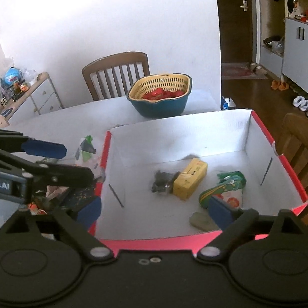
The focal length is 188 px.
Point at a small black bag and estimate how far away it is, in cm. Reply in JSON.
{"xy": [162, 181], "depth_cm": 34.6}
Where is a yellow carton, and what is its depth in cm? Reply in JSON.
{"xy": [190, 181], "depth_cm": 32.4}
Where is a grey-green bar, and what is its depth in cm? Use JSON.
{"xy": [201, 220], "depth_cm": 28.8}
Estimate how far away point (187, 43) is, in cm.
111.9
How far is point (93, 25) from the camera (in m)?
0.99
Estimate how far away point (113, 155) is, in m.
0.34
